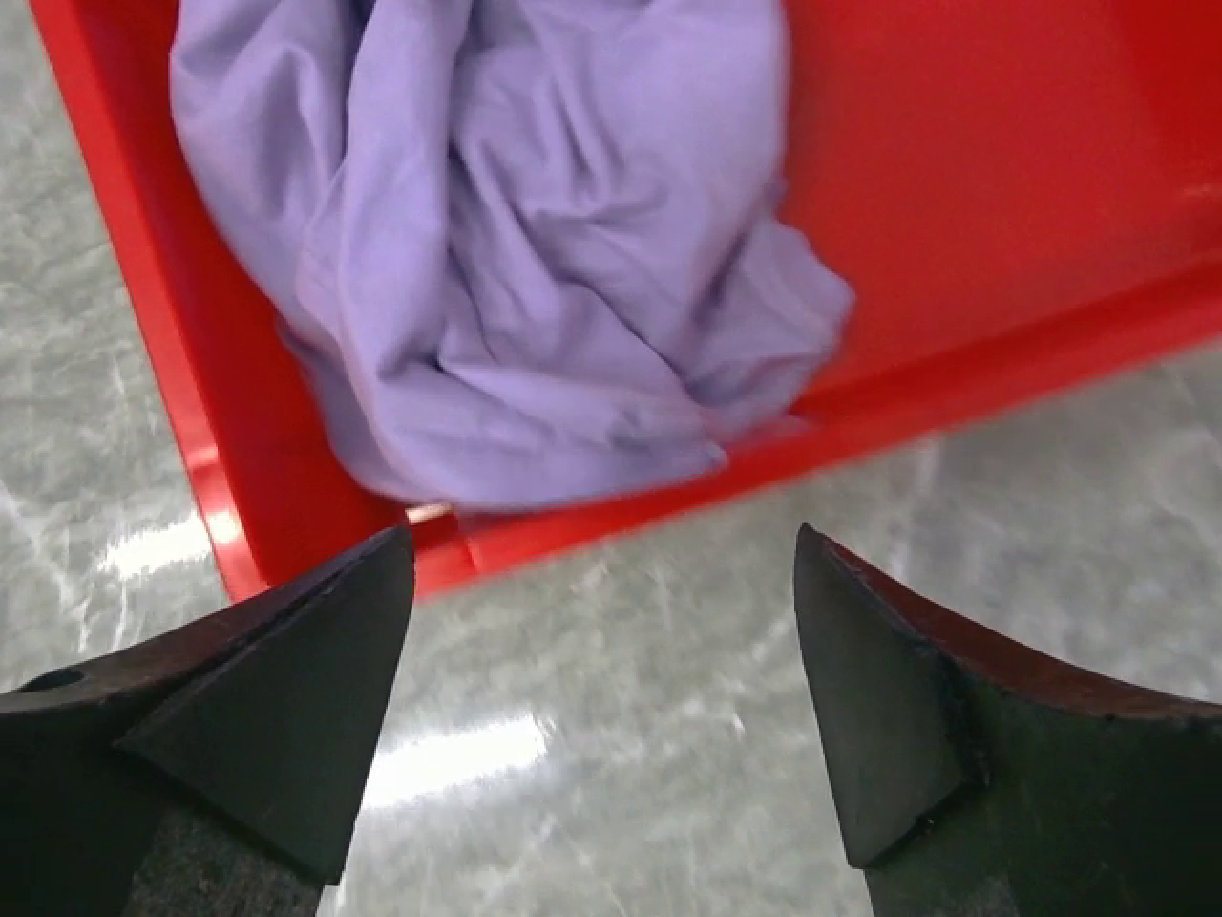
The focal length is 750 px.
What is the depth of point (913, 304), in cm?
29.4
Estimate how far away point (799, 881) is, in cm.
30.4
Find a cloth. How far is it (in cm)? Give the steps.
Pixel: (499, 209)
Endpoints: (237, 255), (814, 255)
Span in pixels = 814 - 237 = 577 px
Physical span: about 20.6 cm
Distance = focal length * physical span / span in pixels = 750 * 20.6 / 577 = 26.8 cm
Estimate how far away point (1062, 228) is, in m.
0.294
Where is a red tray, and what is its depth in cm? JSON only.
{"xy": [1007, 161], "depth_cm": 29.4}
